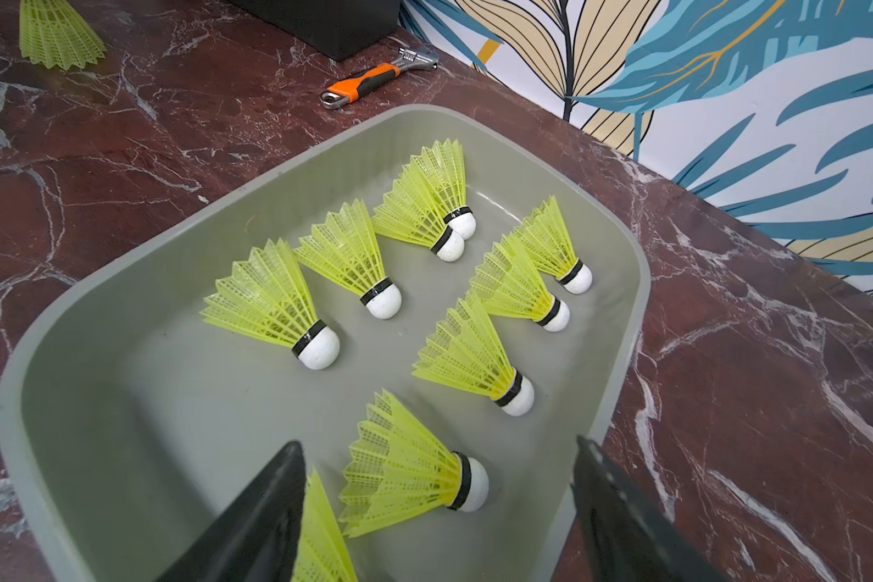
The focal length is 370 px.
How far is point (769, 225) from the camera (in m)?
0.48
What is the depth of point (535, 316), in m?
0.29
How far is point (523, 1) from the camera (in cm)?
49.8
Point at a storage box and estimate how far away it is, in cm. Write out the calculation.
Location: (159, 425)
Edges: (18, 342), (634, 342)
Apparent size = 634 − 18 = 616 px
Real size ≈ 32.8 cm
Depth = focal length × real size / apparent size = 370 × 32.8 / 616 = 19.7 cm
